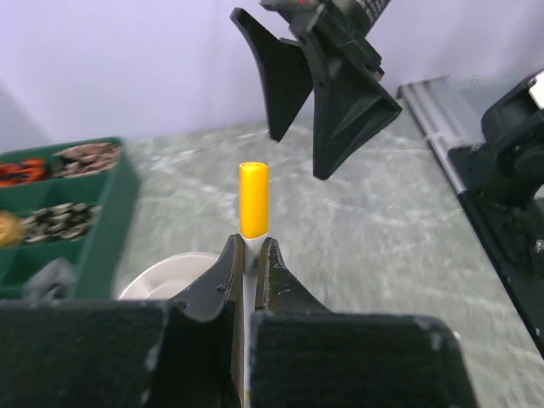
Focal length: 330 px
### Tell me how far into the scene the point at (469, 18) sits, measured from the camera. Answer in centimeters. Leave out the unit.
55.0

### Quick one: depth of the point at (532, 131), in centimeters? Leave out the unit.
33.0

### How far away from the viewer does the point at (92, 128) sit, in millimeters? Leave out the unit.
661

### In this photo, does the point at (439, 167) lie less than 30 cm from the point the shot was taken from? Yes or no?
no

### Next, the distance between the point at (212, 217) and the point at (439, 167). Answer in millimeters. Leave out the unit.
352

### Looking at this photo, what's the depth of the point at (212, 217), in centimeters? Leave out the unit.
50.2

